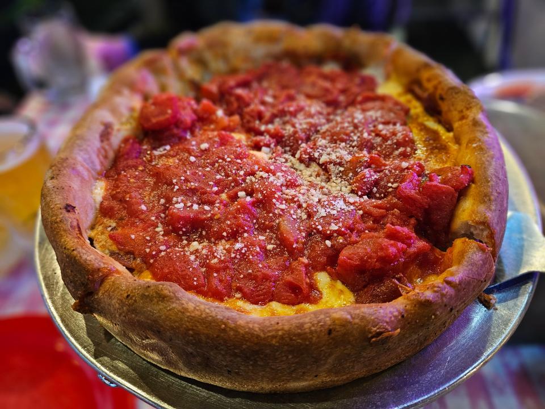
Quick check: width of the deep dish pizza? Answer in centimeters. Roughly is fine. 27 centimeters
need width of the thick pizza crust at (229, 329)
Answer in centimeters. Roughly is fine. 24 centimeters
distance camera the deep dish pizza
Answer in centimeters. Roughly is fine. 40 centimeters
